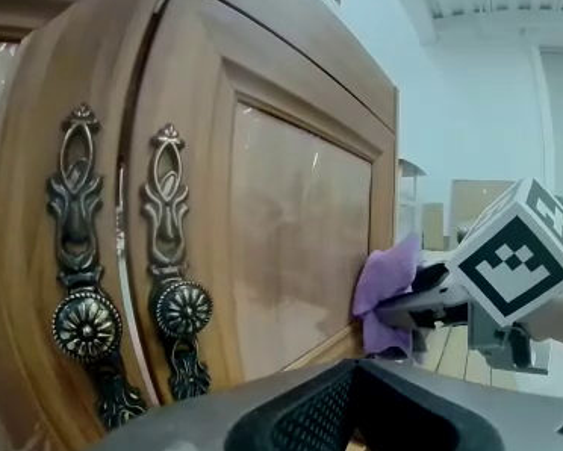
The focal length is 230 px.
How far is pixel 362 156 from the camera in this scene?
0.724 ft

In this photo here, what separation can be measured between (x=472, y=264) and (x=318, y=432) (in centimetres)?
12.6

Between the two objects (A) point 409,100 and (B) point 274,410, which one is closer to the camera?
(B) point 274,410

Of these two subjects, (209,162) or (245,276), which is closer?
(209,162)

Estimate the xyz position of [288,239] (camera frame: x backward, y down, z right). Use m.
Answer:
(-0.157, 0.010, 0.004)

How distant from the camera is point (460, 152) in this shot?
1.671 meters

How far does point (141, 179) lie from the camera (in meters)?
0.090

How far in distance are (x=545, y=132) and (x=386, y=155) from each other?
2363 mm

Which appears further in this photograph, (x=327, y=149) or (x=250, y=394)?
(x=327, y=149)

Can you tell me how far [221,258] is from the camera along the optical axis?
0.118 metres

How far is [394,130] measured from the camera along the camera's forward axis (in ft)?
0.873

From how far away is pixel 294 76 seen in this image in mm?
144

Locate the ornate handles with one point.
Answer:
(90,318)

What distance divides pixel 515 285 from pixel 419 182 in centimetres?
228.5

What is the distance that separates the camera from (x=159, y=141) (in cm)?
9.3

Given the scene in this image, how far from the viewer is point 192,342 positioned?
101 millimetres

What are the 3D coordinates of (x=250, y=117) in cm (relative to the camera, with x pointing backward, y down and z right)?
(-13.2, -6.2, -2.0)

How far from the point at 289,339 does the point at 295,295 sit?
33mm
